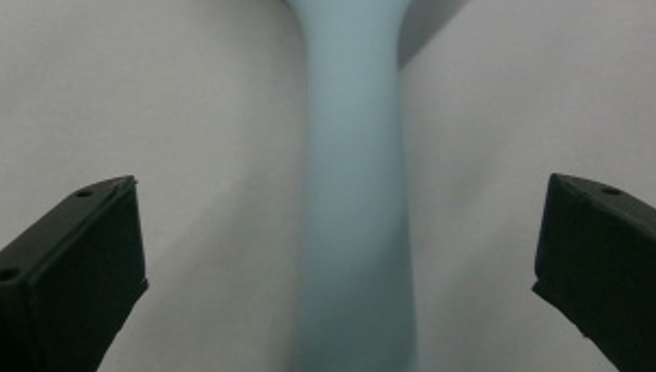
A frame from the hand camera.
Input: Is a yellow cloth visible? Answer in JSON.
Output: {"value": false}
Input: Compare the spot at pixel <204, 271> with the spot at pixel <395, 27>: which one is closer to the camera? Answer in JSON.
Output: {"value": "spot at pixel <395, 27>"}
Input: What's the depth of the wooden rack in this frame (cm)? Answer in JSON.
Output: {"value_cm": null}
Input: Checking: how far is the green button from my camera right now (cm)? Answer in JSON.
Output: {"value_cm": null}
